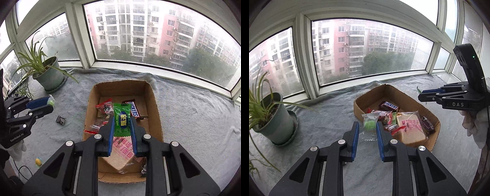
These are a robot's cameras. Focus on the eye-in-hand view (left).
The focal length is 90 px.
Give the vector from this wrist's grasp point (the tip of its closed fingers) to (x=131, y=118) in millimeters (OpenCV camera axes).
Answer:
(12, -7, -16)

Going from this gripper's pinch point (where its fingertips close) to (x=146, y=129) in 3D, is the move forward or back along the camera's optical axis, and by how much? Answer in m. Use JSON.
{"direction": "forward", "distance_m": 0.112}

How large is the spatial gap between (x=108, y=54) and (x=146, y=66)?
175 millimetres

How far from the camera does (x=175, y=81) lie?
0.338 metres

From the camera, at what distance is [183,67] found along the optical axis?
12.62 inches

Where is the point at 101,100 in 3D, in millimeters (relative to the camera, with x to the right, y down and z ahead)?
(-65, 17, 306)

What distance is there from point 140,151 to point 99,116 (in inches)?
8.72

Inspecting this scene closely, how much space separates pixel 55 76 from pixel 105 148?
398mm

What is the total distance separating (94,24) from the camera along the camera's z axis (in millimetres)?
272

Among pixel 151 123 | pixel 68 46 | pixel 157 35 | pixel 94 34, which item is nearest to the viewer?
pixel 151 123

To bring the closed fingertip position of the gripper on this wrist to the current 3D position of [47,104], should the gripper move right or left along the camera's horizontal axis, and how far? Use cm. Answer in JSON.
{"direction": "left", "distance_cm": 14.8}

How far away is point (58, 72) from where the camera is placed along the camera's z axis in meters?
0.343

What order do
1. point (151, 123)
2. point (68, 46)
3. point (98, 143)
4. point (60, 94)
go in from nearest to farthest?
1. point (98, 143)
2. point (151, 123)
3. point (60, 94)
4. point (68, 46)

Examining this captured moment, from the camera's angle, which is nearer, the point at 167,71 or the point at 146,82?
the point at 146,82

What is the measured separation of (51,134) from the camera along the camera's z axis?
9.41 inches

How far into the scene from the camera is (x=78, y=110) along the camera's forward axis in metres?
0.294

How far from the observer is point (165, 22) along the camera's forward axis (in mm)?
210

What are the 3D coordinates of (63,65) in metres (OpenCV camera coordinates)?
(-0.336, -0.176, 0.453)

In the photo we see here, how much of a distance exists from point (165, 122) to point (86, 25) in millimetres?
450

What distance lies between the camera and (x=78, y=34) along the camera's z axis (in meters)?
0.274

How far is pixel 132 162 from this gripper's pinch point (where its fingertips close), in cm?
14.7

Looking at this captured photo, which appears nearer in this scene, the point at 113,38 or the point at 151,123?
the point at 151,123

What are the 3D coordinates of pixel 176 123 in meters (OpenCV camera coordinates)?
(0.173, 0.087, 0.244)

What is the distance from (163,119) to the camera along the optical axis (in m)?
0.255

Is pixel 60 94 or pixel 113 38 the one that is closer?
pixel 113 38

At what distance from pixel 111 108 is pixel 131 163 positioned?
15.0cm

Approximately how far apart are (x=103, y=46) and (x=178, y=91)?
1.181 ft
